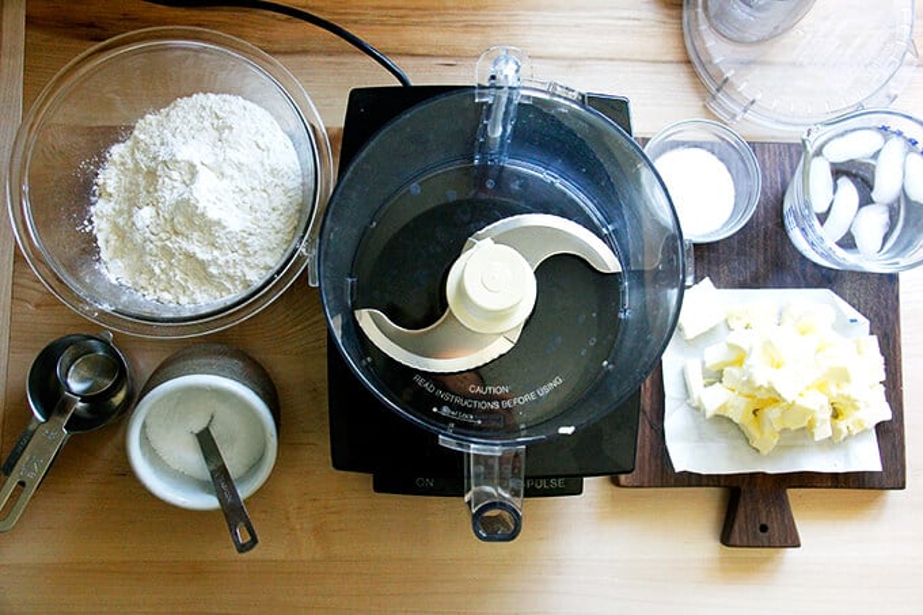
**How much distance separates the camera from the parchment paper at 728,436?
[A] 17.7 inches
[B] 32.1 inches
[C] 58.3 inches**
B

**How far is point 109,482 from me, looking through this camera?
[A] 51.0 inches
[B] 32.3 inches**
B

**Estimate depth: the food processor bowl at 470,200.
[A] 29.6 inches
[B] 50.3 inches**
A

